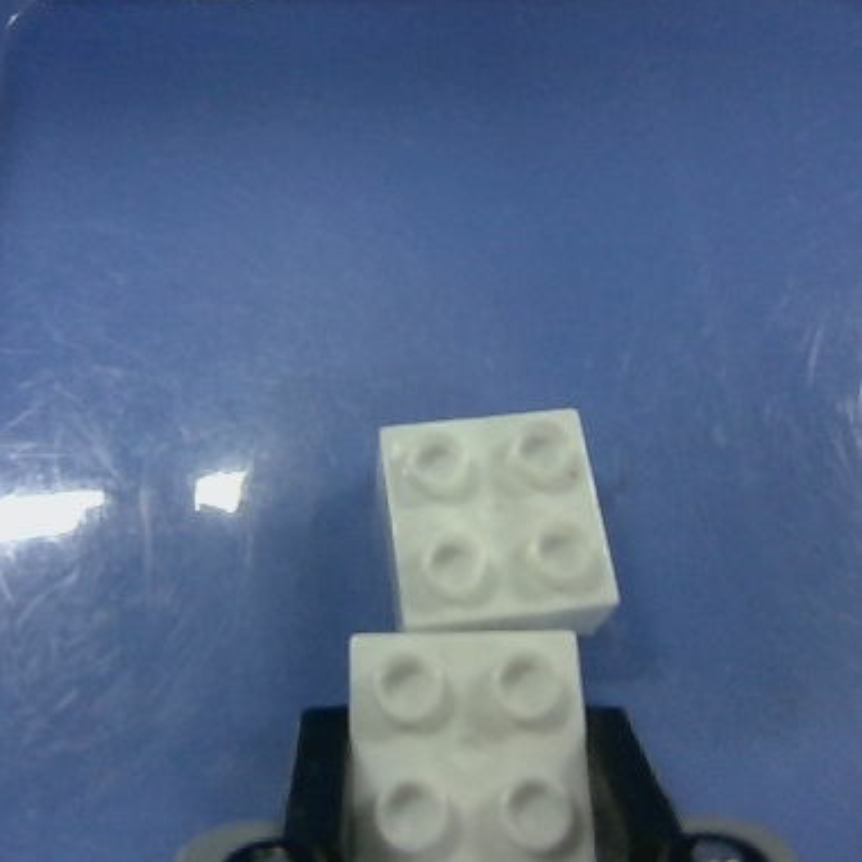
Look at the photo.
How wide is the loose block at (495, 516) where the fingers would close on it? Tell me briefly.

About 3.2 cm across.

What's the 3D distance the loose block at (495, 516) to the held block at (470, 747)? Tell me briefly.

Roughly 3.4 cm in a straight line.

